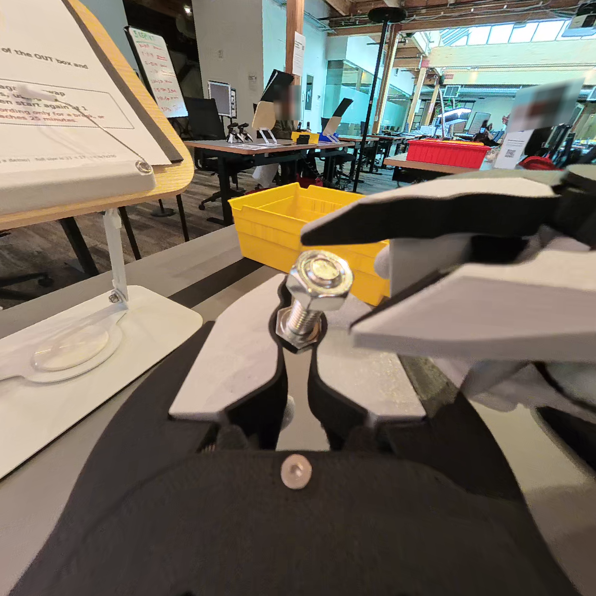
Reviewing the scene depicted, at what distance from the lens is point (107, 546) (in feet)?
0.13

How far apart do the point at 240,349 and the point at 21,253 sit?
279.0 cm

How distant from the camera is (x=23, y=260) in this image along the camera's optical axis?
5.953 ft

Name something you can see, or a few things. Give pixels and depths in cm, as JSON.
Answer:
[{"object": "bolt", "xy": [317, 283], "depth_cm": 7.1}, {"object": "yellow bin", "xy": [274, 225], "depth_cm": 38.5}, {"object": "document stand", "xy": [97, 329], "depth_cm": 28.6}, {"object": "nut", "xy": [295, 338], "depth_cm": 8.7}]

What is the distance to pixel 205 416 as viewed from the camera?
6.3cm

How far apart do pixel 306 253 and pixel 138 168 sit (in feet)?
0.74

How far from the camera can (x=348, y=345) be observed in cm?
8.3

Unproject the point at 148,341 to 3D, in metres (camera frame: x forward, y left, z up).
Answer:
(0.283, 0.170, -0.049)

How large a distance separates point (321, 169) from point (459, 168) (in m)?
3.68

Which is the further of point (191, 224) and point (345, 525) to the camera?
point (191, 224)

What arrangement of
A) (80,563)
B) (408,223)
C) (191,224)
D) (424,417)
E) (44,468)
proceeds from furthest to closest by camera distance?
(191,224) > (44,468) > (408,223) > (424,417) > (80,563)

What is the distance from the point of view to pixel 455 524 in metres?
0.04

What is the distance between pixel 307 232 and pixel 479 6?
8.05 m

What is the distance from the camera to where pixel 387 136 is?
4.64 metres

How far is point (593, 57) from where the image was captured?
4.51 metres

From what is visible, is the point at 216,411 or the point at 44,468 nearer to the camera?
the point at 216,411

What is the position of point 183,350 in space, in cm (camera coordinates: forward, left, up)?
(8.1, 3.7, -1.7)

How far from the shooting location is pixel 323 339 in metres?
0.09
